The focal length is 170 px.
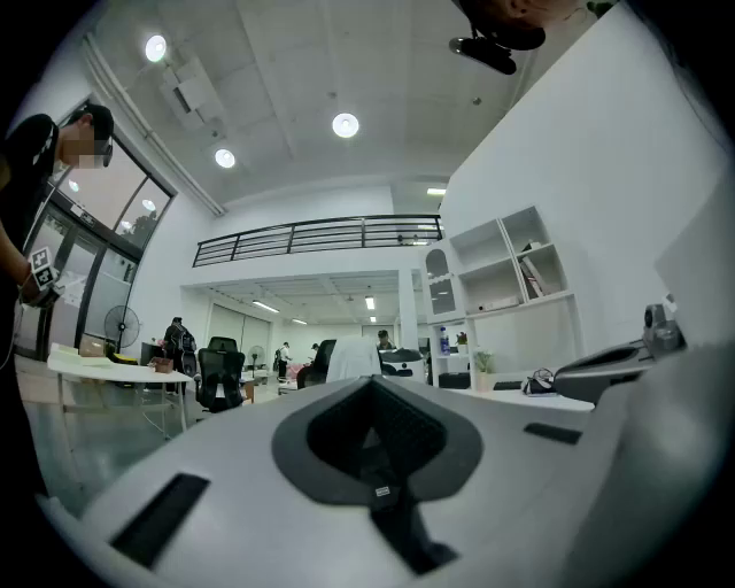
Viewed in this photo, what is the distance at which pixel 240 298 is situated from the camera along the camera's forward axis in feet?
15.065

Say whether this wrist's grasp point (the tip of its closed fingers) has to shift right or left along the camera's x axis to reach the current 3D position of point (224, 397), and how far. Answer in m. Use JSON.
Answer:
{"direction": "left", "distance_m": 1.558}

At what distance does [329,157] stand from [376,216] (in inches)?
89.23

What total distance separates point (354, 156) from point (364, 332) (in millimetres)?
5361

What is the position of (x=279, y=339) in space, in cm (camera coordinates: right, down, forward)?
(-324.3, 167.5, 578.4)

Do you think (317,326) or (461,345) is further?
(317,326)

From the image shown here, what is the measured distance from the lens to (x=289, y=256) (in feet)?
10.029

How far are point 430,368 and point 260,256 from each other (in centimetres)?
356.6

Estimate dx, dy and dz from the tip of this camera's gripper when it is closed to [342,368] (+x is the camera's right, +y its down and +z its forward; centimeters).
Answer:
(-13.2, 30.2, 66.9)

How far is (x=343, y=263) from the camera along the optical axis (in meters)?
2.985

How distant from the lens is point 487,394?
2.788ft

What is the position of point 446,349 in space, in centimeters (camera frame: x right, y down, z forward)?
(57.3, 41.9, 119.1)

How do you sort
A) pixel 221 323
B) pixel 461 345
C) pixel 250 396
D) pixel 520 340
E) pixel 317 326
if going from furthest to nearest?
pixel 317 326 → pixel 221 323 → pixel 250 396 → pixel 520 340 → pixel 461 345

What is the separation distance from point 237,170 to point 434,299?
5.937m

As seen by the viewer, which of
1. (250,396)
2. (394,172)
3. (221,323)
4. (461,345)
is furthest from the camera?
(221,323)

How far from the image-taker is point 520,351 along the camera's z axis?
1337mm

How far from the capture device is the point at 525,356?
1.280m

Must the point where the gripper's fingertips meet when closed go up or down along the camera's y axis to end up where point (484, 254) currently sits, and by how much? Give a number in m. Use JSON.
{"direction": "up", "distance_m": 0.403}

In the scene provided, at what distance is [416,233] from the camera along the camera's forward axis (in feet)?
11.083

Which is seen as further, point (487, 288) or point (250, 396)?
point (250, 396)

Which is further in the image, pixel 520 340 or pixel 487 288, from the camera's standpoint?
pixel 520 340

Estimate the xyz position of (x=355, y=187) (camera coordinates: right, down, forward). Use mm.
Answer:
(-345, -2709, 4025)

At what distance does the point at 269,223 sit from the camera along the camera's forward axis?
11.924 ft

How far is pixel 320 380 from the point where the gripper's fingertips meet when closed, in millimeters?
854

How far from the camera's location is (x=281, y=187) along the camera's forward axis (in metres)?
3.768

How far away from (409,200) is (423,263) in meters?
4.316

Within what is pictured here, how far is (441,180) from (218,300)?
282.84 inches
